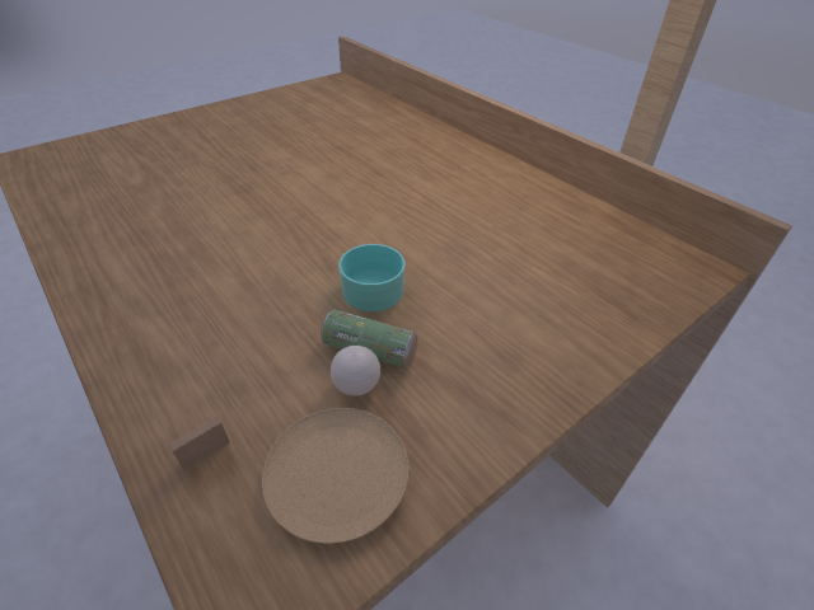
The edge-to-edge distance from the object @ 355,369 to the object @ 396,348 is 0.007 m.
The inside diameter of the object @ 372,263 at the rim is 0.099 m.
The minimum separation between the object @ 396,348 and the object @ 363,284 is 0.046 m.
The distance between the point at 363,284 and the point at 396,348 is 0.131 m.
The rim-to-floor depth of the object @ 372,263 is 0.051 m.
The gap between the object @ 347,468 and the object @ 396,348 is 0.084 m.
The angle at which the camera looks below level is 43°.
